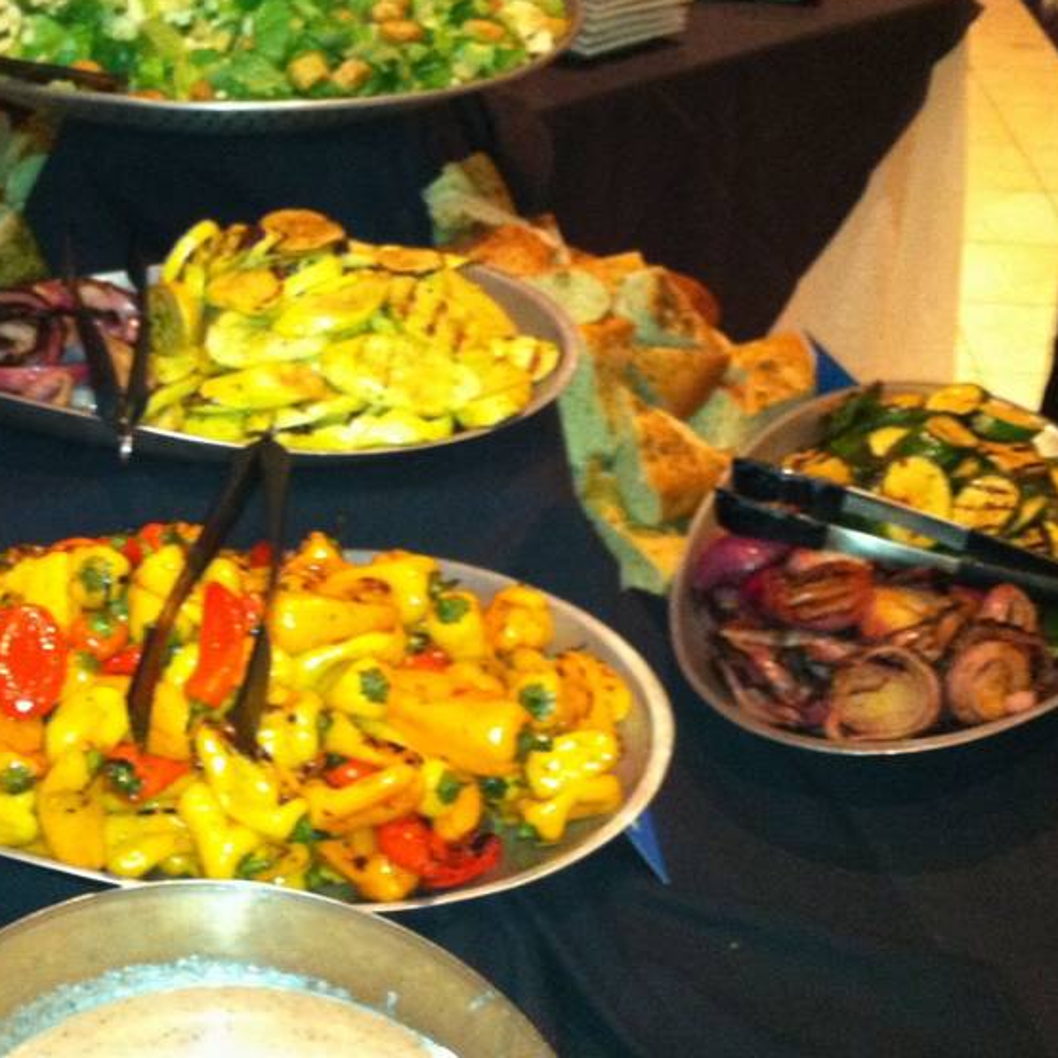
I'd like the distance from the camera to the yellow bell pepper at (455, 722).
Answer: Approximately 1.32 metres.
which is deeper the serving tong at (195, 564) or the spot at pixel (520, 130)
Answer: Farther: the spot at pixel (520, 130)
Estimate, in the real 3D scene, the distance from the yellow bell pepper at (455, 722) to the red bell pepper at (220, 646).
Answer: It comes to 0.14 metres.
So how far away from us is the oval silver platter at (516, 864) in this picture?
Answer: About 1.30 metres.
Determine the distance from the spot at pixel (720, 766) to the oval silver platter at (516, 864).
Answer: approx 0.20 metres
hey which is further back, the spot at pixel (264, 810) or the spot at pixel (713, 682)
Answer: The spot at pixel (713, 682) sits farther back.
Any idea how far the serving tong at (195, 564) is from the spot at pixel (264, 810)?
Answer: They're about 0.15 metres apart.
How far into the scene is the red bell pepper at (220, 646), counting from the camera?
Answer: 1.33 metres from the camera.
